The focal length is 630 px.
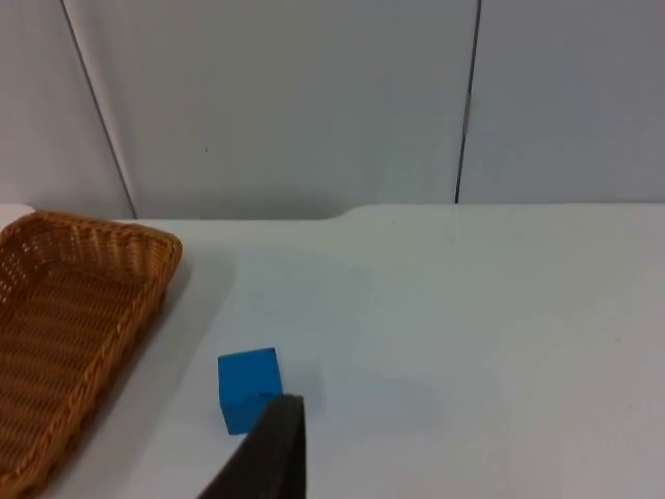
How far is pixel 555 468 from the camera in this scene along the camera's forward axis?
19.86 inches

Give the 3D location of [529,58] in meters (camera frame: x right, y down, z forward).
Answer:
(0.189, -0.200, 0.610)

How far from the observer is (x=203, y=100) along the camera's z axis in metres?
0.673

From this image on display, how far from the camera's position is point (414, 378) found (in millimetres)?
572

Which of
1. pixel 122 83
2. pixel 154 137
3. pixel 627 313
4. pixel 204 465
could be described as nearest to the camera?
pixel 204 465

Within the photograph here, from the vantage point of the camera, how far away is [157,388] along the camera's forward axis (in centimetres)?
58.1

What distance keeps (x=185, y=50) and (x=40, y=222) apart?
9.21 inches

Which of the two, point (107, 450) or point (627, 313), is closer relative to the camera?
point (107, 450)

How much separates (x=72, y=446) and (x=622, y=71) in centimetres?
60.3

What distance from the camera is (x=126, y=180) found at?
75.5 cm

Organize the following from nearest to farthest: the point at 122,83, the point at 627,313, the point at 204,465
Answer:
the point at 204,465, the point at 627,313, the point at 122,83

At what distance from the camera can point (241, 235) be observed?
72.7 cm

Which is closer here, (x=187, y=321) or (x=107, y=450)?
(x=107, y=450)

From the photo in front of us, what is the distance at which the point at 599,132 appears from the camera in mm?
664

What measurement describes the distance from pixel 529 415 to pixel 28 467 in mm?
394

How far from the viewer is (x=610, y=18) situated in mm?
576

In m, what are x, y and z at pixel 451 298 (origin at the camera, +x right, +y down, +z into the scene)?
(0.121, 0.032, 0.639)

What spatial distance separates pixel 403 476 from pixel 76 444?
0.273m

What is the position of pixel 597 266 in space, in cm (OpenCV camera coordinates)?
(27.6, -0.1, 66.1)

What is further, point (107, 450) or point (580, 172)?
point (580, 172)

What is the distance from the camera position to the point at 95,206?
78.5 cm

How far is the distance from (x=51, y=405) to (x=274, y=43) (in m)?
0.395

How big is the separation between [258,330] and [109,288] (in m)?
0.168
